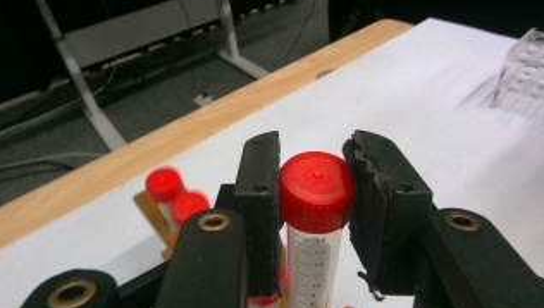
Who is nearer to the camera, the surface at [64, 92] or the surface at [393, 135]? It's the surface at [393, 135].
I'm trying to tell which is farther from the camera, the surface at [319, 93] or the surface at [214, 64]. It's the surface at [214, 64].
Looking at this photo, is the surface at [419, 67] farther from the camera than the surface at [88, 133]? No
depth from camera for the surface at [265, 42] I'd say 2.12 m.
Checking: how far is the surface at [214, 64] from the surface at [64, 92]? About 0.77 m apart.
